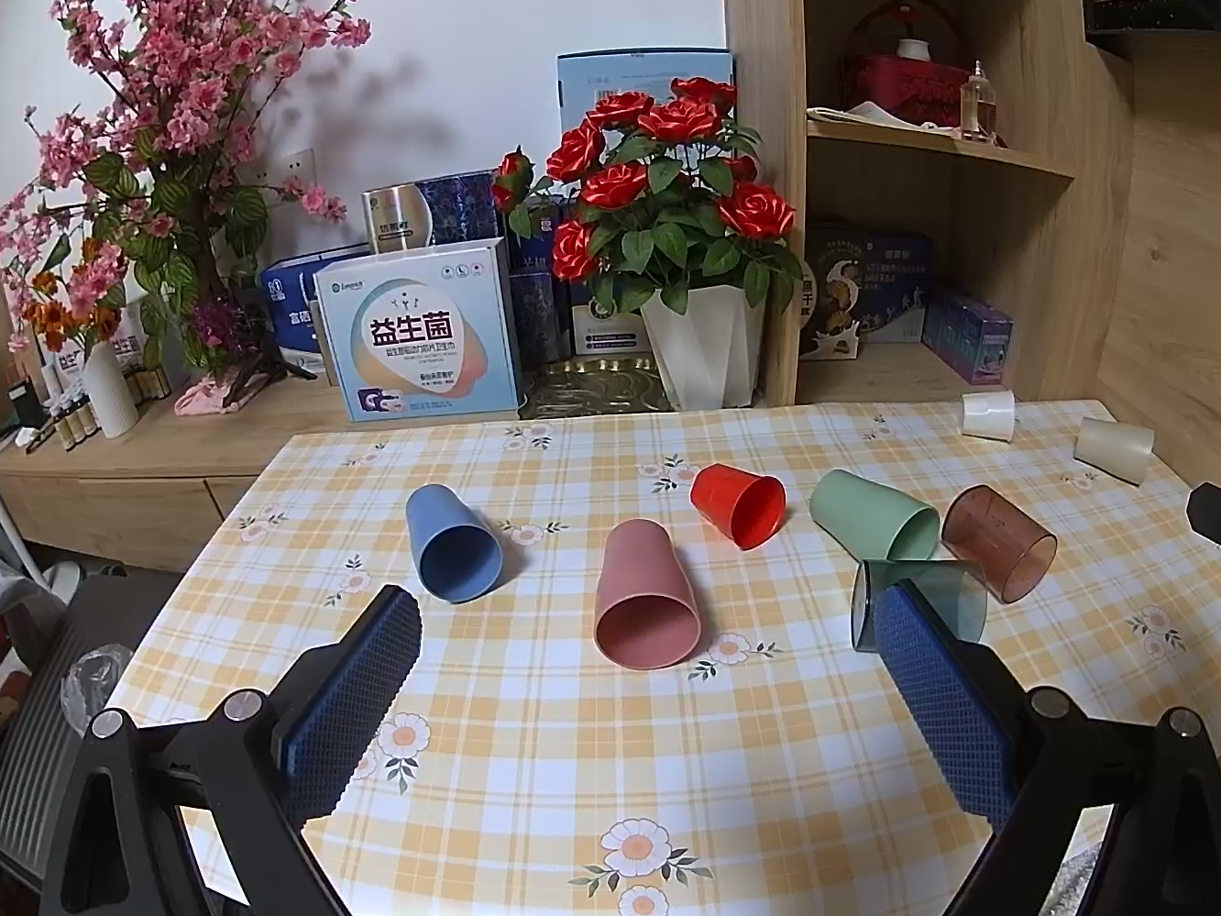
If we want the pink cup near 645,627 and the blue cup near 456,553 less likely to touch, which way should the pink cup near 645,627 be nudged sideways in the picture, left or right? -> Right
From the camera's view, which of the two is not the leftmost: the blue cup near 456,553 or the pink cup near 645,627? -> The pink cup
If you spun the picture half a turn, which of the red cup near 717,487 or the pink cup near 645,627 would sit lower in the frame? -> The red cup
